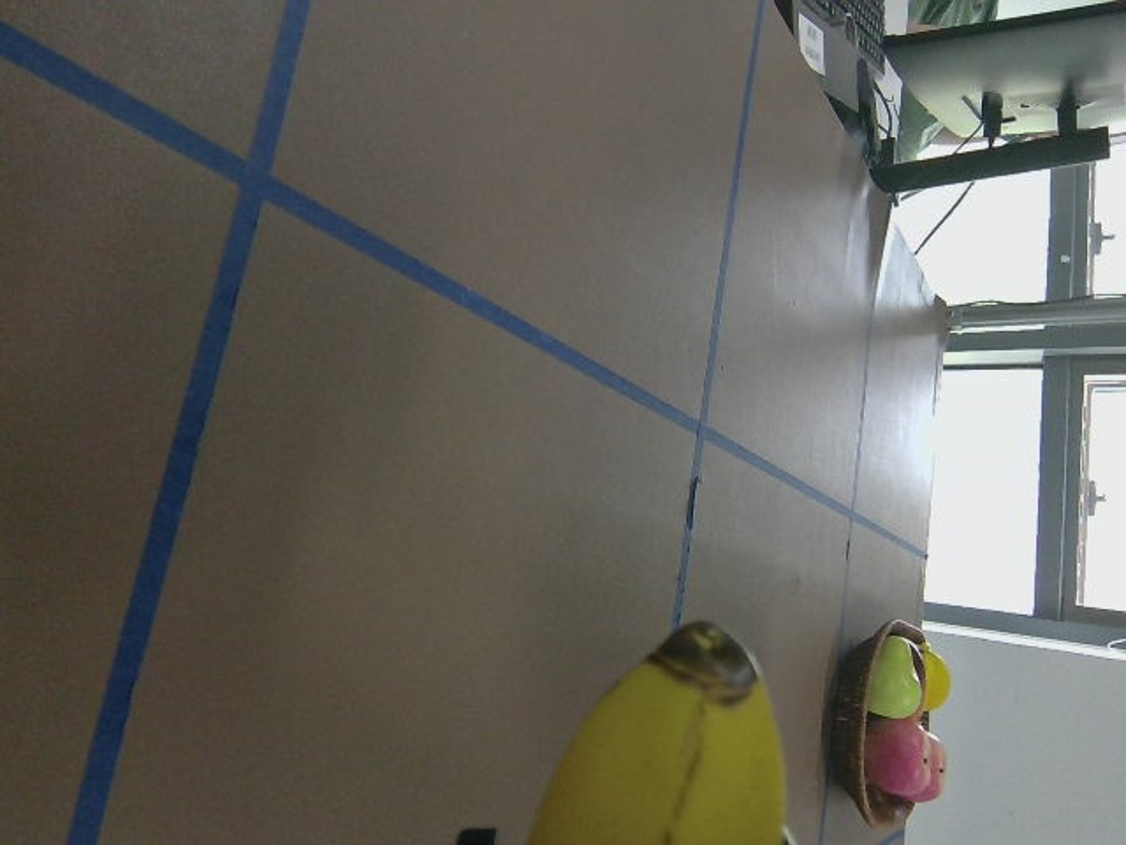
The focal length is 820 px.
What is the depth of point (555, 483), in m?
0.47
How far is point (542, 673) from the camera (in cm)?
46.3
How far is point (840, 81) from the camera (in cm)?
99.1
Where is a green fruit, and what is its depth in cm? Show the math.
Location: (898, 687)
Endpoints: (893, 718), (902, 637)
Size in the image = √((902 - 893)² + (718 - 637)²) = 81 px
Physical size ≈ 8.6 cm
Depth = focal length · physical size / size in the image = 820 · 8.6 / 81 = 87.1 cm
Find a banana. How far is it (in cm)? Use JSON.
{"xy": [674, 761], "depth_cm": 12.1}
